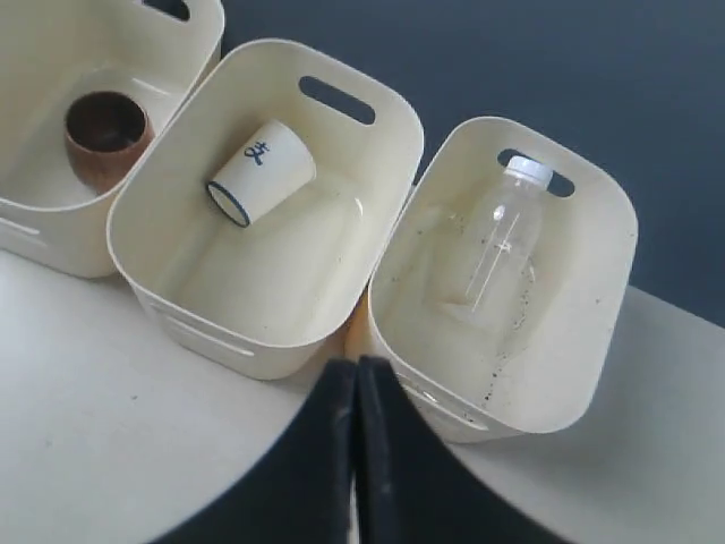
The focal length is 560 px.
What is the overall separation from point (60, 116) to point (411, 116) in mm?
349

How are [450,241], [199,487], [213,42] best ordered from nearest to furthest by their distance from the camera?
[199,487] < [213,42] < [450,241]

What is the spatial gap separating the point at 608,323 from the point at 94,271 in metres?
0.41

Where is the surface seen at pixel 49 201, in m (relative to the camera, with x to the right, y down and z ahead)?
(-0.285, -0.043, 0.515)

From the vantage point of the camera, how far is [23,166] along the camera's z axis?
0.52 meters

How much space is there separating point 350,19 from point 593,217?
28.0 centimetres

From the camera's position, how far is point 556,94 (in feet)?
1.57

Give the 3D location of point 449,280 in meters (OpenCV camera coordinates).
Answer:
(0.084, 0.031, 0.534)

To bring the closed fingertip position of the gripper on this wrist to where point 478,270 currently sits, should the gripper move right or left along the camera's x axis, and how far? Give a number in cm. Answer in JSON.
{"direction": "right", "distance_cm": 10.8}

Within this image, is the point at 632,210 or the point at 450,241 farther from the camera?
the point at 450,241

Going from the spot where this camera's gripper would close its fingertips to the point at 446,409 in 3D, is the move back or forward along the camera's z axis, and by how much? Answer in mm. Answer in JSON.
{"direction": "forward", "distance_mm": 295}

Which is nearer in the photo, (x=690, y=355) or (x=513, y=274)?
(x=513, y=274)

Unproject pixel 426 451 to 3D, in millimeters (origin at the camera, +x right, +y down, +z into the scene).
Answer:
(9, 29, 81)

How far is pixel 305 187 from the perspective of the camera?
0.58m

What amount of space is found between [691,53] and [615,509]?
0.39m

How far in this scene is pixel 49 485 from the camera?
1.392 ft

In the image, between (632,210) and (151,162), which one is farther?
(632,210)

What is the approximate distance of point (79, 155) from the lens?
0.47 m

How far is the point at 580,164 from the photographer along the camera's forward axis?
1.603 ft

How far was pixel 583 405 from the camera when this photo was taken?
1.256 feet

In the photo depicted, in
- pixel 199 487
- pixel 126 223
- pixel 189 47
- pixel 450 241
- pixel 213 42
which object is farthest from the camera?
pixel 450 241

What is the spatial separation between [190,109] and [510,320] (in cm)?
35.6

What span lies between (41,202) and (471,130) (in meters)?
0.39

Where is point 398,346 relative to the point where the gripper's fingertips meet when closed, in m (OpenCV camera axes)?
(0.036, 0.060, 0.406)

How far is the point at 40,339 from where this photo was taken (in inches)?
18.37

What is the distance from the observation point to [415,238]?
58.0cm

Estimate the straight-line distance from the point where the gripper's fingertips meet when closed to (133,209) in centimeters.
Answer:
32.8
